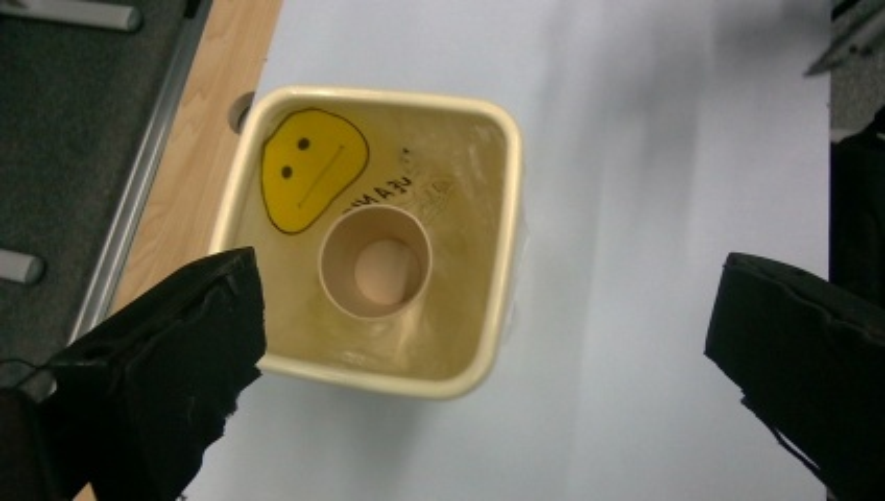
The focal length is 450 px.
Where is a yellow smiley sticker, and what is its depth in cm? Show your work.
Pixel: (314, 159)
Edges: (265, 203), (348, 121)
Apparent size = √((348 - 265)² + (203 - 121)²) = 117 px
Actual size ≈ 7.2 cm
Depth = focal length · actual size / apparent size = 450 · 7.2 / 117 = 27.7 cm
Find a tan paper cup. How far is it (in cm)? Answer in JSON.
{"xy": [376, 255], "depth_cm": 35.6}
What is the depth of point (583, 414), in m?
0.33
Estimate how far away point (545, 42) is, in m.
0.41
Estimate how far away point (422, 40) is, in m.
0.43
